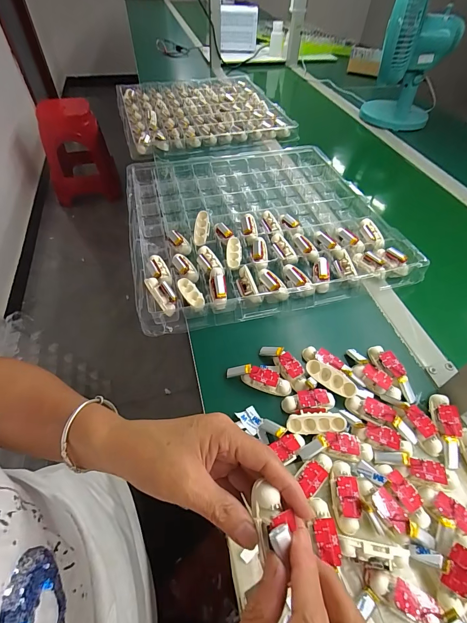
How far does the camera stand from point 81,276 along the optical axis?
1615 mm

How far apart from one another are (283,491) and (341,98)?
1.371 m

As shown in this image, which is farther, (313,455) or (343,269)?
(343,269)

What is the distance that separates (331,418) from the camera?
0.352 metres

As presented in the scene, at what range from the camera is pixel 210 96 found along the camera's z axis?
1021 millimetres

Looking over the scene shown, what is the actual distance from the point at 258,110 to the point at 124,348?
3.271ft

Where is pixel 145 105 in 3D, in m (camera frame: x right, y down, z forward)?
(-0.271, -0.634, 0.948)

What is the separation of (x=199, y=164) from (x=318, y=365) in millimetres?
557

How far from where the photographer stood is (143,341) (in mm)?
1263

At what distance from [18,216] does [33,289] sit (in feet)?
1.605

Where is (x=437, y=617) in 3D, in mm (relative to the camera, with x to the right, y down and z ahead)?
(170, 255, 256)

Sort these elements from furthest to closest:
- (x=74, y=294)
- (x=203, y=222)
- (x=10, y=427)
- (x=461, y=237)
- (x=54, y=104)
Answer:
1. (x=54, y=104)
2. (x=74, y=294)
3. (x=461, y=237)
4. (x=203, y=222)
5. (x=10, y=427)

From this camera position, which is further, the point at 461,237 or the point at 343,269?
the point at 461,237

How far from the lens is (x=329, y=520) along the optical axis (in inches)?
11.58

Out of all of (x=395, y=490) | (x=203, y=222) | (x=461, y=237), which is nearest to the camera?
(x=395, y=490)

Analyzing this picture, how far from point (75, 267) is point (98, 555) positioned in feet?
5.120

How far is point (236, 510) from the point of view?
0.209m

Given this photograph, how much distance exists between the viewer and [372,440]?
34.7 cm

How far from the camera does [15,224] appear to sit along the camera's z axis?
1708mm

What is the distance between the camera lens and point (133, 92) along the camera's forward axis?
101.0cm

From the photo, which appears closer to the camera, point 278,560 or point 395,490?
point 278,560

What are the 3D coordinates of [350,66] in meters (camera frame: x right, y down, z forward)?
(0.488, -1.022, 1.288)

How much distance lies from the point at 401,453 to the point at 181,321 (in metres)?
0.315
